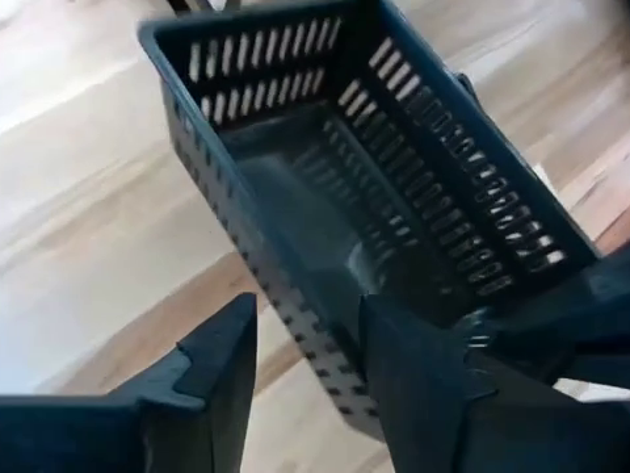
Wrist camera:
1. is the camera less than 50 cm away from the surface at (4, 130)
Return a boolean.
true
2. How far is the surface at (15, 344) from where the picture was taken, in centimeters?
23.3 cm
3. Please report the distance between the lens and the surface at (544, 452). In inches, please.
1.9 in
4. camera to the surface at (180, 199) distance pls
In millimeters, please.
274 mm
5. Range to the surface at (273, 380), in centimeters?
29.0 cm
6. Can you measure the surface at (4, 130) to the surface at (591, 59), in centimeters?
49.9 cm
